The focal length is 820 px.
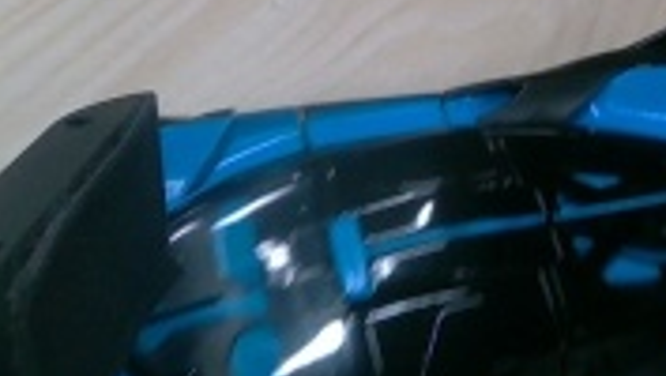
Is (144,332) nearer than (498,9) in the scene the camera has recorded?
Yes

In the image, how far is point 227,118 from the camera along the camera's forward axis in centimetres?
13.0

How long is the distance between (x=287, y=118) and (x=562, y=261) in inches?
1.88

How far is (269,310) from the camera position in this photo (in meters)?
0.113

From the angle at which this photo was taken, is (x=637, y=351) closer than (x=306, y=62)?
Yes

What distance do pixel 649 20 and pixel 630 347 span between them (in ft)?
0.324

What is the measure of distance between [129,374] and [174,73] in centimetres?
7.0

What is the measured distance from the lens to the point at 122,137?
0.288ft

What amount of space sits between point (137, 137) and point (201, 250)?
0.101ft

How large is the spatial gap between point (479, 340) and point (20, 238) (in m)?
0.061

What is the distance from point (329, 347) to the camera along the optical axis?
0.109 meters

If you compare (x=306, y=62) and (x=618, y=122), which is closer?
(x=618, y=122)

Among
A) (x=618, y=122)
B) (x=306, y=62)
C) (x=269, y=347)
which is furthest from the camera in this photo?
(x=306, y=62)

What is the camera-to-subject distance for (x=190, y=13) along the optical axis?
170 millimetres

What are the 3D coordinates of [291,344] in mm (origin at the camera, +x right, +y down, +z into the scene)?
(-5, 20, 110)

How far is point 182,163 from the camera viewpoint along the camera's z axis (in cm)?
12.4

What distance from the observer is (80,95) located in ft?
0.519

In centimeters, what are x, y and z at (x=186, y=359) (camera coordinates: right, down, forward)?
(-1.9, 2.2, 11.1)

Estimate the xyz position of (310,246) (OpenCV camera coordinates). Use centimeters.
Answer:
(-0.3, 0.8, 11.4)

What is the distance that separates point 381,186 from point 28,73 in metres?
0.081

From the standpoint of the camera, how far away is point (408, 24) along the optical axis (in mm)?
176

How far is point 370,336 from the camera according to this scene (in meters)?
0.109

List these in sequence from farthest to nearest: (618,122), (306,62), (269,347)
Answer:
(306,62) → (618,122) → (269,347)
